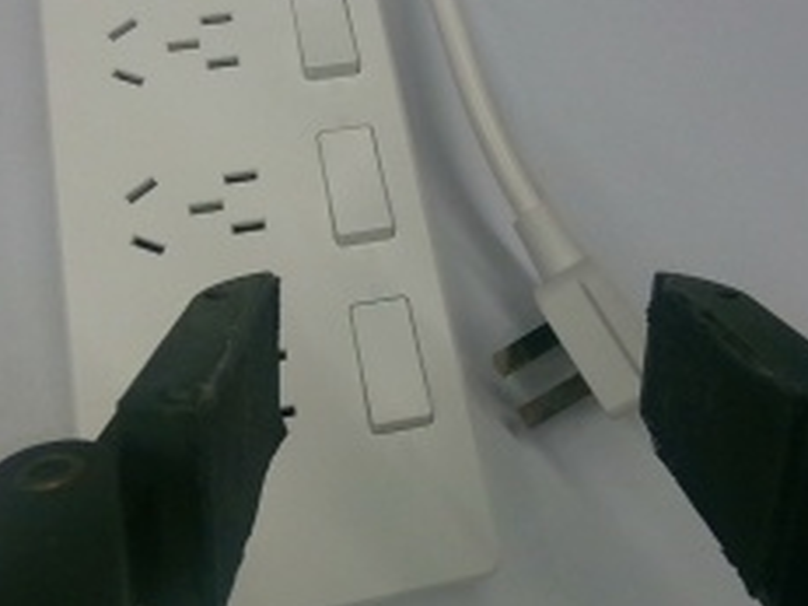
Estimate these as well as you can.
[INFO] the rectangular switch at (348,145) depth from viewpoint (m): 0.184
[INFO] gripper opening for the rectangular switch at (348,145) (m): 0.013
